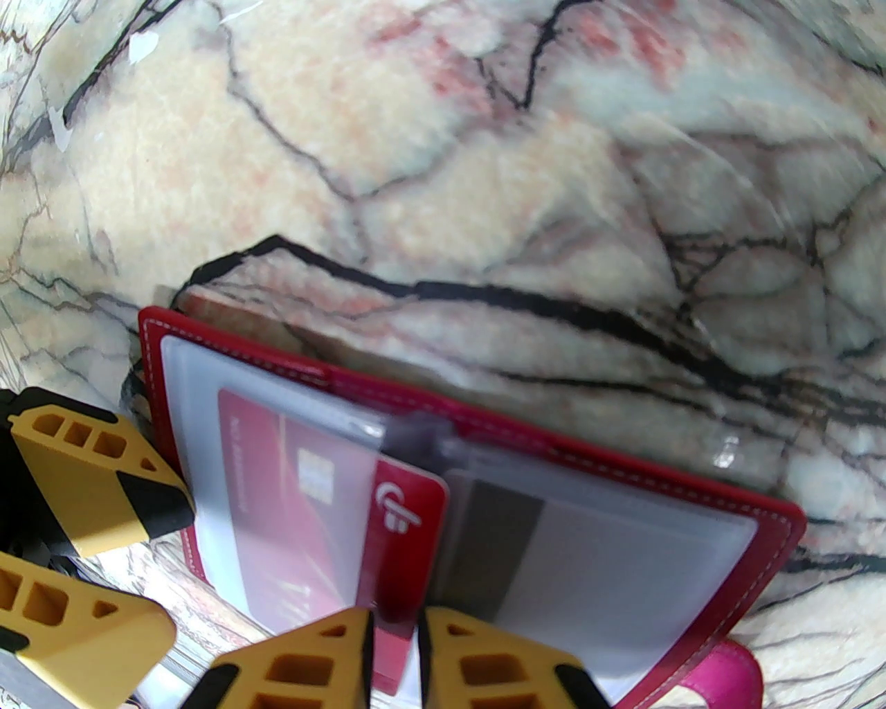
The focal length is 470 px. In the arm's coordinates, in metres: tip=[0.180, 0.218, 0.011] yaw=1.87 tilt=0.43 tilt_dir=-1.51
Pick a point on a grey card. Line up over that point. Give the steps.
Grey card: at (610, 574)
Spot straight below the gripper: (410, 589)
Error right in the picture: about 0.039 m
Error up in the picture: about 0.015 m
Picture right, in the arm's axes = (cos(yaw), sin(yaw)) = (cos(1.87), sin(1.87)) = (-0.295, 0.956)
Picture up, in the arm's axes = (-sin(yaw), cos(yaw)) = (-0.956, -0.295)
Move = error right * picture right + error up * picture up = 0.039 * (-0.295, 0.956) + 0.015 * (-0.956, -0.295) = (-0.026, 0.033) m
Target = tip + move = (0.180, 0.218) + (-0.026, 0.033) = (0.154, 0.251) m
Length of the move = sqrt((-0.026)^2 + 0.033^2) = 0.042 m
Lined up before the move (within 0.02 m)? 0.042 >= 0.02, so no
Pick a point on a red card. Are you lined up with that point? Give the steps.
Red card: at (408, 539)
Spot straight below the gripper: (410, 589)
Error right in the picture: about 0.000 m
Error up in the picture: about 0.016 m
Picture right, in the arm's axes = (cos(yaw), sin(yaw)) = (cos(1.87), sin(1.87)) = (-0.295, 0.956)
Picture up, in the arm's axes = (-sin(yaw), cos(yaw)) = (-0.956, -0.295)
Move = error right * picture right + error up * picture up = 0.000 * (-0.295, 0.956) + 0.016 * (-0.956, -0.295) = (-0.015, -0.005) m
Target = tip + move = (0.180, 0.218) + (-0.015, -0.005) = (0.165, 0.213) m
Length of the move = sqrt((-0.015)^2 + (-0.005)^2) = 0.016 m
Lined up (within 0.02 m)? 0.016 < 0.02, so yes
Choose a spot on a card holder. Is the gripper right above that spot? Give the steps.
Card holder: at (554, 453)
Spot straight below the gripper: (410, 589)
Error right in the picture: about 0.024 m
Error up in the picture: about 0.036 m
Picture right, in the arm's axes = (cos(yaw), sin(yaw)) = (cos(1.87), sin(1.87)) = (-0.295, 0.956)
Picture up, in the arm's axes = (-sin(yaw), cos(yaw)) = (-0.956, -0.295)
Move = error right * picture right + error up * picture up = 0.024 * (-0.295, 0.956) + 0.036 * (-0.956, -0.295) = (-0.041, 0.012) m
Target = tip + move = (0.180, 0.218) + (-0.041, 0.012) = (0.139, 0.230) m
Length of the move = sqrt((-0.041)^2 + 0.012^2) = 0.043 m
Lined up (within 0.02 m)? 0.043 >= 0.02, so no
